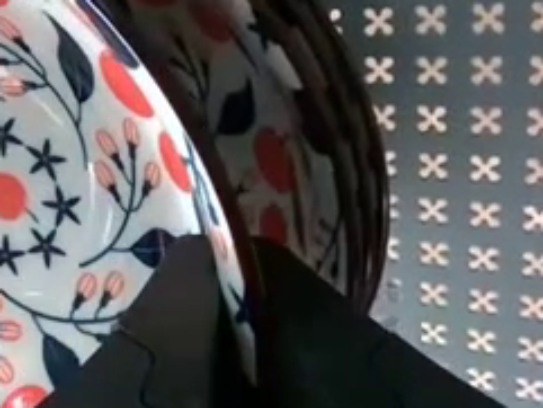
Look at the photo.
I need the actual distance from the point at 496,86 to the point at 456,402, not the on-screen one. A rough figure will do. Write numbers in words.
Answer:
Thirteen centimetres.
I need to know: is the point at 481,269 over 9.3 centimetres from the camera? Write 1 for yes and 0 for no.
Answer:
1
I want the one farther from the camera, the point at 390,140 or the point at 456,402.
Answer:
The point at 390,140.
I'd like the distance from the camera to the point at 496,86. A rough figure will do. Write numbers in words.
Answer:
Eighteen centimetres.
